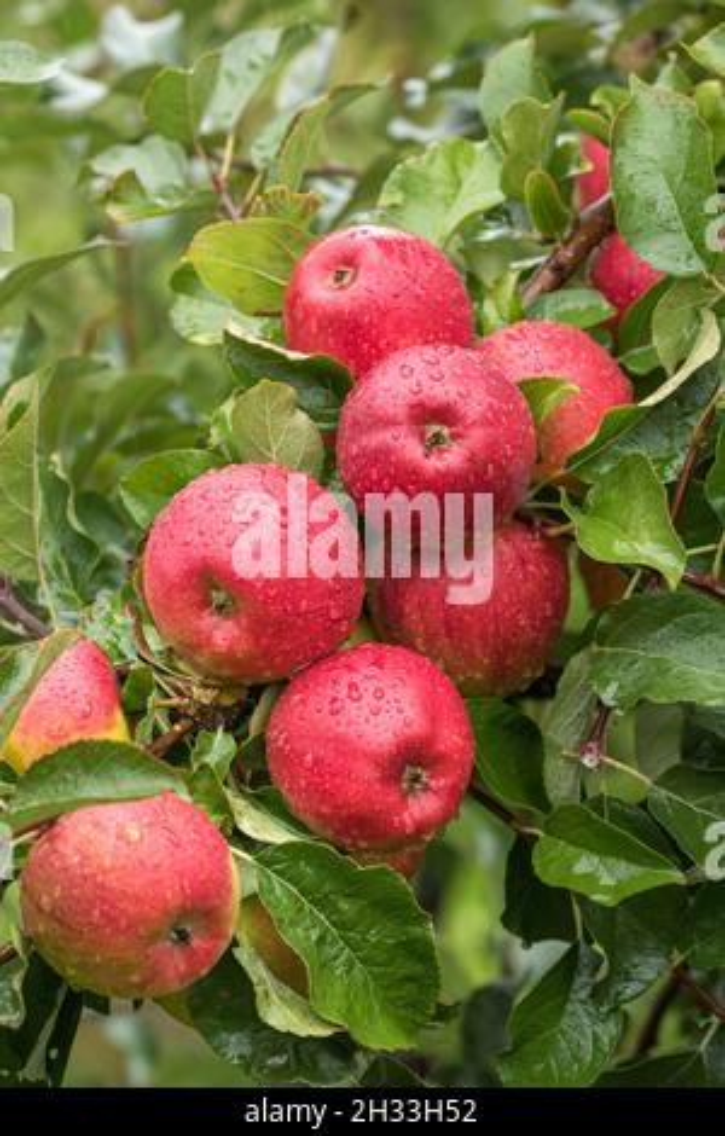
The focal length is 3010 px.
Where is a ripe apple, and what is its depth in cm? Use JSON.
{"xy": [245, 588], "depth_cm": 103.1}
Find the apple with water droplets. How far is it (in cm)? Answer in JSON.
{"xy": [131, 897], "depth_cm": 97.5}
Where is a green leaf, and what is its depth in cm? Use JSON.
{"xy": [354, 941], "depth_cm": 103.1}
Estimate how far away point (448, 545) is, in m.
1.068
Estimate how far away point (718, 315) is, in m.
1.108
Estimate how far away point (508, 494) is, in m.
1.068
